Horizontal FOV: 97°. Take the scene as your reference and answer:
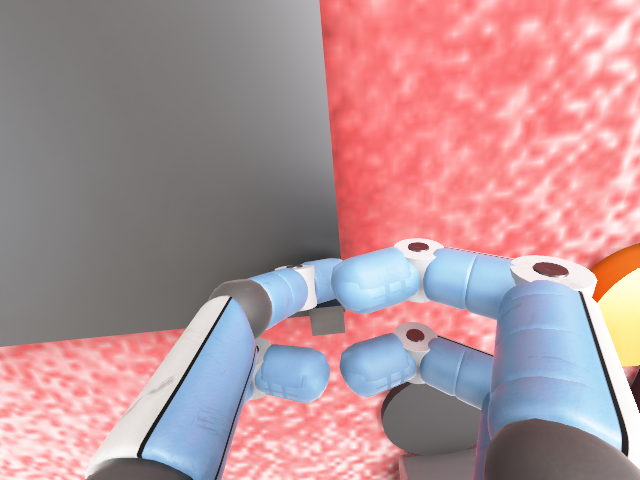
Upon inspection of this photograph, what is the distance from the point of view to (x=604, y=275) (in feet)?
0.499

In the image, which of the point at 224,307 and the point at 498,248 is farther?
the point at 498,248

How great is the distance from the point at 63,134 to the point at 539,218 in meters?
0.221

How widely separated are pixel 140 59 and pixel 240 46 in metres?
0.037

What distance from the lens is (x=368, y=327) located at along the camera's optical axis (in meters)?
0.172

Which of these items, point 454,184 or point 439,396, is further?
point 439,396

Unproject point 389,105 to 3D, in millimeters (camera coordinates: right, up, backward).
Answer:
(31, 59, -124)

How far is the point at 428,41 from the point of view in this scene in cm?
11.5

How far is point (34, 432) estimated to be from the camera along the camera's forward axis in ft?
0.664

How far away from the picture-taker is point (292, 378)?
0.320ft

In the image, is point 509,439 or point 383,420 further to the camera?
point 383,420

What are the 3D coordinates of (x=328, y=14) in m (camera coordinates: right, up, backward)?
(0.003, 0.089, -0.111)

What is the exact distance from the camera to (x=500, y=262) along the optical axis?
0.077 metres

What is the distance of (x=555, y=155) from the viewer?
0.134 meters

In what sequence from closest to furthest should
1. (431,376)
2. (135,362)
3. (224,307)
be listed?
(224,307)
(431,376)
(135,362)

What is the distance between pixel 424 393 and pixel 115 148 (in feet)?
0.719

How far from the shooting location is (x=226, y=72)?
105 millimetres

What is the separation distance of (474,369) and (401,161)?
3.57 inches

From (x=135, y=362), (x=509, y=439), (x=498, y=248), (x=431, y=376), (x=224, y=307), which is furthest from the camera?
(x=135, y=362)

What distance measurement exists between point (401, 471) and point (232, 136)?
0.838 feet

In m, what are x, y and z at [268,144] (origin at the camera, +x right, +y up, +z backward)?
(-0.021, 0.039, -0.115)

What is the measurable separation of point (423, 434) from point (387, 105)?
22.0 cm

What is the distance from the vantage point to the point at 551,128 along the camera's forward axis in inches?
5.10
